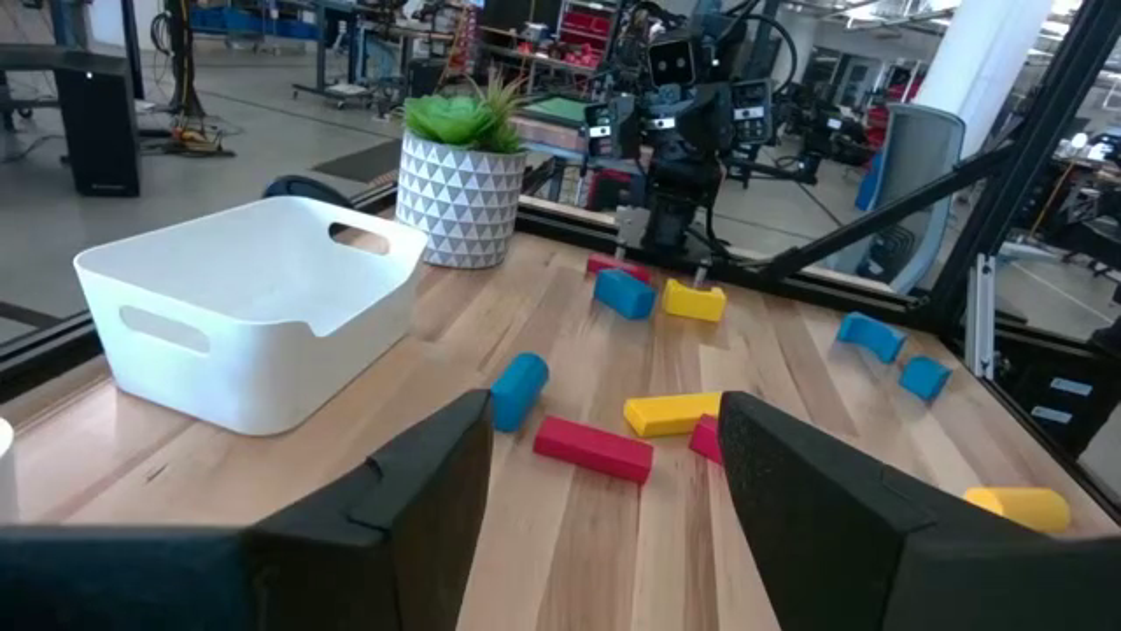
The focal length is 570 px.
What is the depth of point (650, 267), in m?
0.742
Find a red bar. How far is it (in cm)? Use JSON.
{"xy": [570, 440], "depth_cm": 36.7}
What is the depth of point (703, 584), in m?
0.301
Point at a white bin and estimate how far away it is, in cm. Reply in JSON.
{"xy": [282, 332], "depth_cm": 30.2}
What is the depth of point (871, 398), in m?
0.530
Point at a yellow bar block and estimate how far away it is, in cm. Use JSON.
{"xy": [690, 304], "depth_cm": 61.1}
